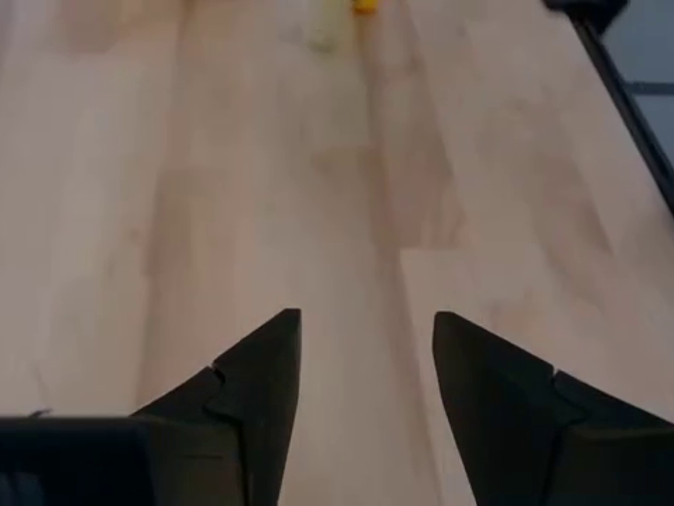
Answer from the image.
Question: Find the distance between the spot at pixel (274, 149) and the camera. (in metres) Round it.
Answer: It's about 0.29 m away.

Question: Judging from the image, how far is the spot at pixel (139, 273) from the spot at pixel (274, 149), in metres? Round it.
Answer: My estimate is 0.11 m.

Question: Determine whether the spot at pixel (577, 169) or the spot at pixel (156, 260) is closer to the camera.
Answer: the spot at pixel (156, 260)

Question: Measure how far the spot at pixel (346, 433) and the spot at pixel (589, 218) are from each other. (in metres) Round it.
Answer: Around 0.21 m.

Question: Tell me how far into the scene the spot at pixel (346, 433) sits, measured from the camera. (in metres) Round it.
Answer: Roughly 0.21 m from the viewpoint.

Question: Give an estimate of the distance between the spot at pixel (156, 260) and the spot at pixel (577, 169). (in metres) Round it.
Answer: Roughly 0.28 m in a straight line.

